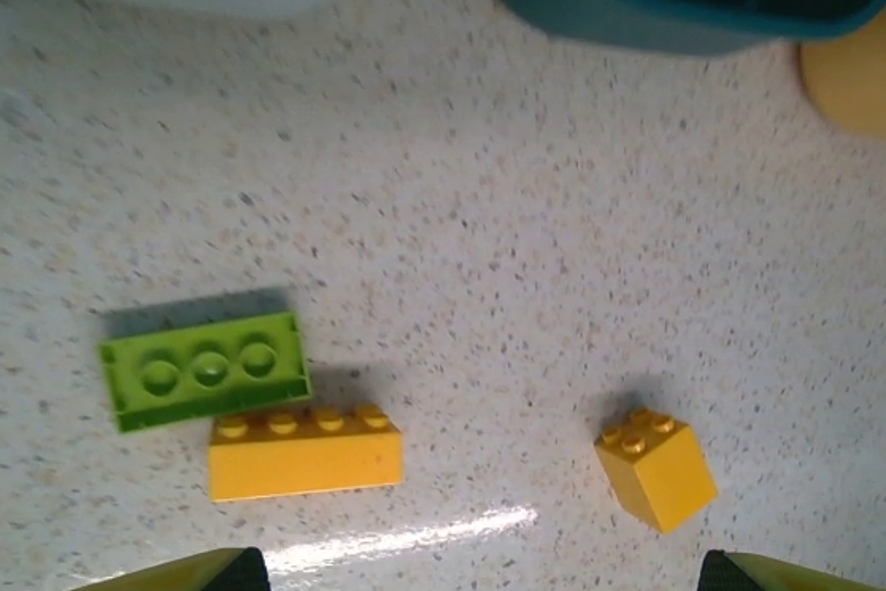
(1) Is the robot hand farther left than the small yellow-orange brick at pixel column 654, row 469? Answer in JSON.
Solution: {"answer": true}
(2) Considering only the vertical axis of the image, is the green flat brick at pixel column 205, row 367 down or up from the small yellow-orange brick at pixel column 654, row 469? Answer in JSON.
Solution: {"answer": "up"}
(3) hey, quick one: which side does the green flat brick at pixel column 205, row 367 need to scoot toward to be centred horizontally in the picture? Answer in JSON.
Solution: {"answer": "right"}
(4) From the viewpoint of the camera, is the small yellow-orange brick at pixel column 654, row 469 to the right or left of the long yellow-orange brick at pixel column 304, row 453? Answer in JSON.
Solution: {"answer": "right"}
